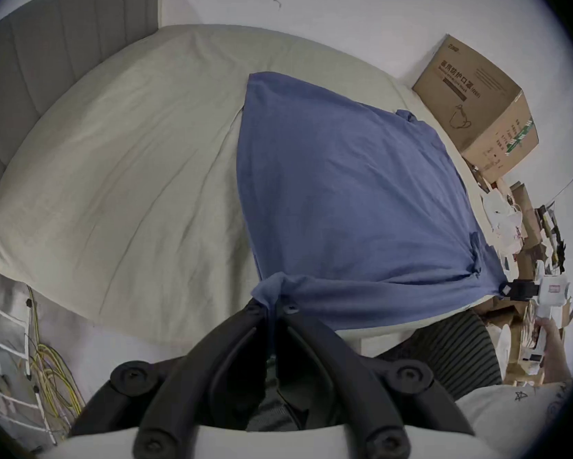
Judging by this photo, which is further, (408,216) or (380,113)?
(380,113)

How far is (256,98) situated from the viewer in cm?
29.8

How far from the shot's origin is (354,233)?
0.24 meters

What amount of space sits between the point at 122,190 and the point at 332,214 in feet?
0.86

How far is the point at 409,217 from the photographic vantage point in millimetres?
284

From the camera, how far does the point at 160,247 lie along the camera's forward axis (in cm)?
17.0

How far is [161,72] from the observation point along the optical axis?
27.8 centimetres

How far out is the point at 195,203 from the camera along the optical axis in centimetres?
19.9

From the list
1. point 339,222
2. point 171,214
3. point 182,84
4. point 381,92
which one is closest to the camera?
point 171,214

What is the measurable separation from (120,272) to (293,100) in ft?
1.25

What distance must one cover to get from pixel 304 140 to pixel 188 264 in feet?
0.77

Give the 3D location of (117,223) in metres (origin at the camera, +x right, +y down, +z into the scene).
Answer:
(-0.185, -0.004, 0.161)

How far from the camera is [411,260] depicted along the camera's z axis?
9.71 inches

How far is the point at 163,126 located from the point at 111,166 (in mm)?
100

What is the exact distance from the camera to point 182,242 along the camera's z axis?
0.18 meters

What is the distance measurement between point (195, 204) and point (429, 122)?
93.5 cm

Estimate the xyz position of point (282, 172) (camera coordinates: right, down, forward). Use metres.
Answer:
(-0.005, -0.073, 0.245)

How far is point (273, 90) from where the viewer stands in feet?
1.05

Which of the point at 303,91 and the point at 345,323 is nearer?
the point at 345,323

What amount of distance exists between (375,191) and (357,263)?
124mm

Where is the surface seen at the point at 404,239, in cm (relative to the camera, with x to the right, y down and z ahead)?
(17.8, 1.7, 26.2)

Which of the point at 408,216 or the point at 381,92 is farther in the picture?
the point at 381,92

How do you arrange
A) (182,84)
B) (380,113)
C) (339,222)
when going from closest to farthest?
(339,222) < (182,84) < (380,113)
